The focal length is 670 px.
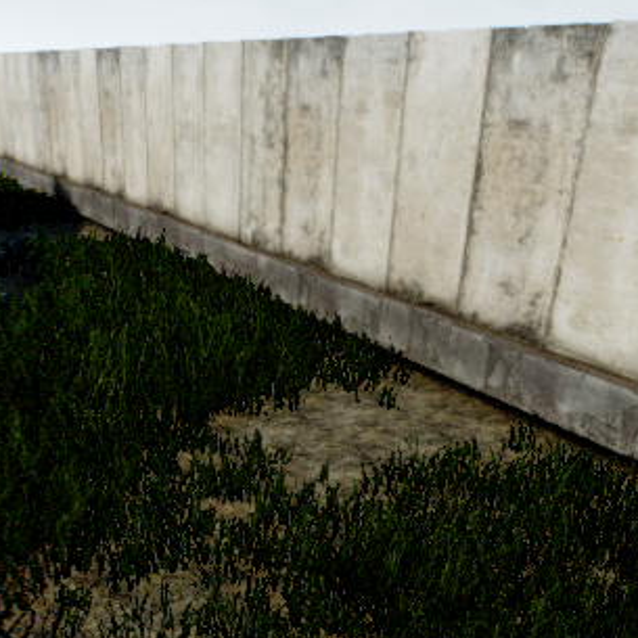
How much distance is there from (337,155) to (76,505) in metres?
5.99

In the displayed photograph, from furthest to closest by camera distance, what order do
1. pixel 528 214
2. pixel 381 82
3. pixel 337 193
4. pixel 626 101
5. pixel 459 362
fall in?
1. pixel 337 193
2. pixel 381 82
3. pixel 459 362
4. pixel 528 214
5. pixel 626 101

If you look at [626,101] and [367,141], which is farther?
[367,141]

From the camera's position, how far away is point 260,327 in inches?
314

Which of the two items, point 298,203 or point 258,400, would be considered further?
point 298,203

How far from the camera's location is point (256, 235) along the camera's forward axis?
10.9 meters

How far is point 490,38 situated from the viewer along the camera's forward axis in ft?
22.5

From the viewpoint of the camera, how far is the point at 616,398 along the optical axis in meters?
5.92

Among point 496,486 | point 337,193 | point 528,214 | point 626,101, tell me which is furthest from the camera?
point 337,193

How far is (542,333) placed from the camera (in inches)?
259

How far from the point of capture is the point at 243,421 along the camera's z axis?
6561 millimetres

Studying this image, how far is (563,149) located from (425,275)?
2215mm

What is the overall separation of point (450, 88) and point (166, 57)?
7.08m

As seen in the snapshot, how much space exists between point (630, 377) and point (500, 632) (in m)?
3.15

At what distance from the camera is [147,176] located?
14061 millimetres

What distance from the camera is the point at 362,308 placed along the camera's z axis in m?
8.85

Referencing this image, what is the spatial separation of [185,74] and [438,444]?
341 inches

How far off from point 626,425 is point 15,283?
30.6 ft

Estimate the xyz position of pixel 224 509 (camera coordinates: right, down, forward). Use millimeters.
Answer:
(-698, 1438, 5000)

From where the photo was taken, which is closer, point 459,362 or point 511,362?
point 511,362

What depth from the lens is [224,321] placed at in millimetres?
8087

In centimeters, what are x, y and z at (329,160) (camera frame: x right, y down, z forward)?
(17, -207, 919)

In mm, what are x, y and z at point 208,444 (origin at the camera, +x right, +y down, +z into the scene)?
(-978, 1138, 6041)
